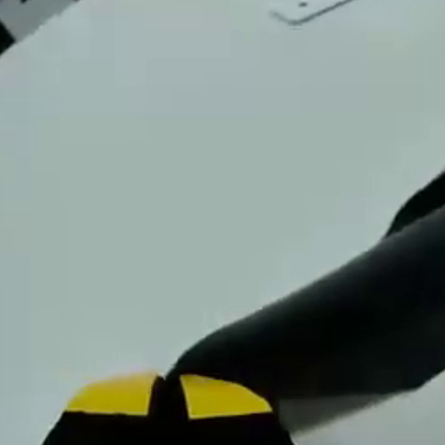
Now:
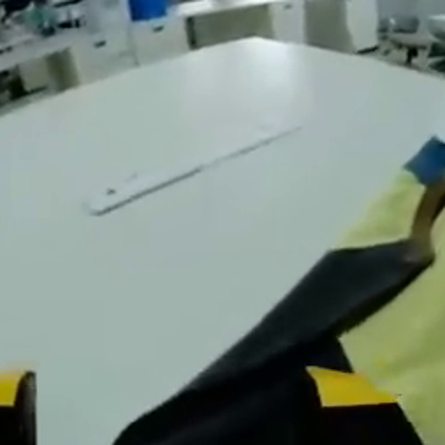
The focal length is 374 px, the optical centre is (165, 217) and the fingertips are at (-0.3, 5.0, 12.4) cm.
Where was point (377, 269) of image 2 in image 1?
out of view
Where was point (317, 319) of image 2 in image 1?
out of view
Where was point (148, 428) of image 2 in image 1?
[418, 209]
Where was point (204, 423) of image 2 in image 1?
out of view
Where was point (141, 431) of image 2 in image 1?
[413, 210]
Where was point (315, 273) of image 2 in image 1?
out of view
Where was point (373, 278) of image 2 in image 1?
out of view
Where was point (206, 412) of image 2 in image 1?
out of view
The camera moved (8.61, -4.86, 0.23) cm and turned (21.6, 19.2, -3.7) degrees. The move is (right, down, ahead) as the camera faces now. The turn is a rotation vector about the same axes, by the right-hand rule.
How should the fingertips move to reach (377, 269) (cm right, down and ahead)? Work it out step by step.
In image 1: out of view, so can't triangulate
Depth ≈ 23.5 cm
Right of the camera ≈ 15.2 cm
Down from the camera ≈ 3.8 cm
Offset = (right, down, depth) − fingertips = (15.2, 3.8, 23.5) − (-0.3, 5.0, 12.4) = (15.5, -1.2, 11.1) cm
Is that point where the fingertips would close? no
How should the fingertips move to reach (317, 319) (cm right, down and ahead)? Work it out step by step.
In image 1: out of view, so can't triangulate
Depth ≈ 21.6 cm
Right of the camera ≈ 9.6 cm
Down from the camera ≈ 6.4 cm
Offset = (right, down, depth) − fingertips = (9.6, 6.4, 21.6) − (-0.3, 5.0, 12.4) = (9.9, 1.4, 9.2) cm
Is that point where the fingertips would close? no
